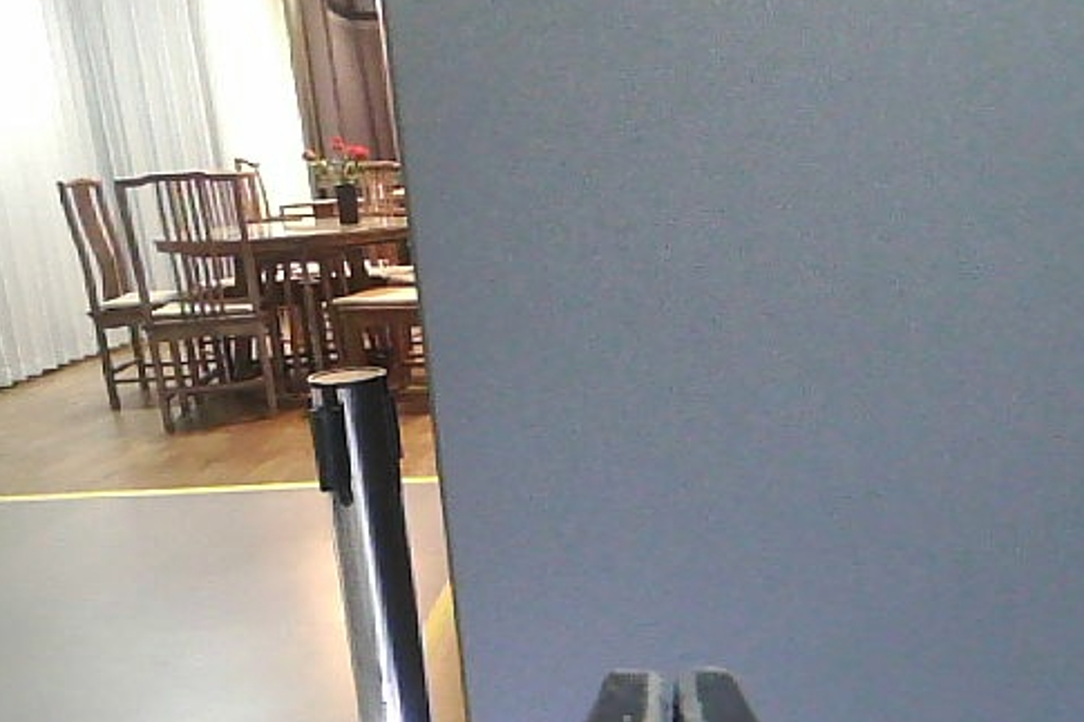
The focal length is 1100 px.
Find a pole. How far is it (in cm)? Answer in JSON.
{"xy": [352, 410], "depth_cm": 87.1}
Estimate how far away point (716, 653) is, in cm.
54.4
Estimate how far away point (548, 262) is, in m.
0.486
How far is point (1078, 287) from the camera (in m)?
0.487
